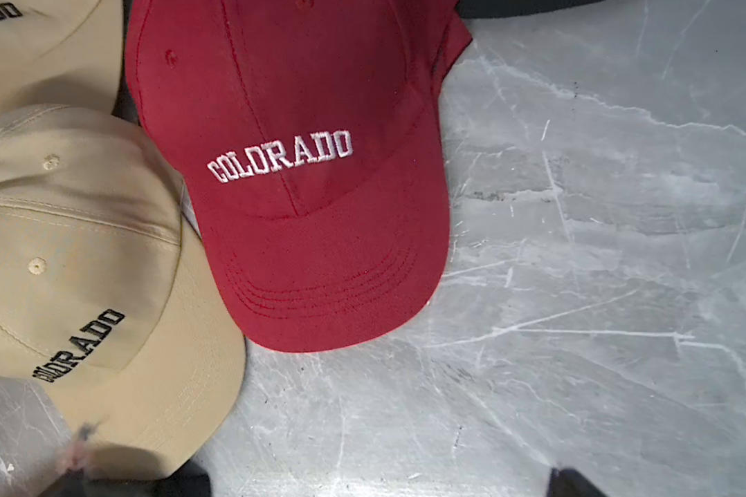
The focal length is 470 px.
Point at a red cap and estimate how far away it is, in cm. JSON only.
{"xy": [297, 30], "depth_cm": 21.2}
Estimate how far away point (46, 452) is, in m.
0.383
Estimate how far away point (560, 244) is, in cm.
27.0
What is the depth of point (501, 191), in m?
0.282
